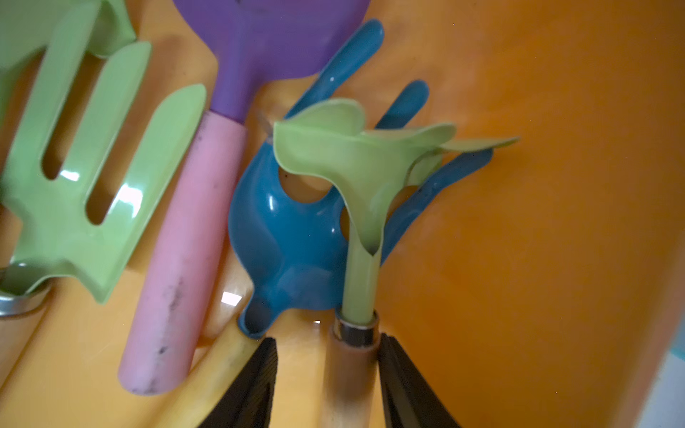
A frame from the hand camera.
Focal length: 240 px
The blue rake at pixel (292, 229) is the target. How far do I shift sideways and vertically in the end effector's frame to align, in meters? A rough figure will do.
It's 0.02 m to the left and 0.04 m up.
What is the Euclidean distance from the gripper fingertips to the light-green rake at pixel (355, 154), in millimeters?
I estimate 71 mm.
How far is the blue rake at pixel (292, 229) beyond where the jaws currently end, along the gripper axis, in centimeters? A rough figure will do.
About 3 cm.
